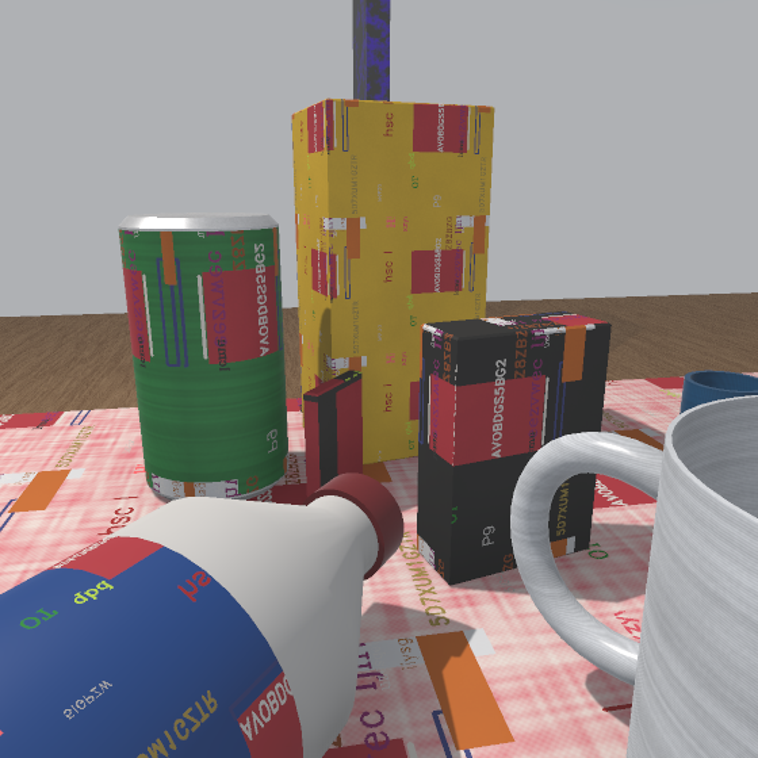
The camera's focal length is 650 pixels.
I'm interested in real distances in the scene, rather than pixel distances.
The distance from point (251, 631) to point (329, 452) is 16.3 cm.
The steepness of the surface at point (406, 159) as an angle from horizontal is 90 deg.
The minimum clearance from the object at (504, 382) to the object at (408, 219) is 8.0 cm.
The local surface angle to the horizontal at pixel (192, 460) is 90 deg.
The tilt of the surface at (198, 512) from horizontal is 2 deg.
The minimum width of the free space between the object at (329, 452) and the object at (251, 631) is 6.1 cm.
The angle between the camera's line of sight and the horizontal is 16 deg.
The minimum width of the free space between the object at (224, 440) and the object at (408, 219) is 2.1 cm.
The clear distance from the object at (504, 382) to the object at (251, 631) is 2.5 cm.
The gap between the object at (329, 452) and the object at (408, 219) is 0.7 cm.
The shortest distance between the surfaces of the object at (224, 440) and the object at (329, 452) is 2.1 cm.
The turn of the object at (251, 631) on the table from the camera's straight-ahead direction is 28 deg.
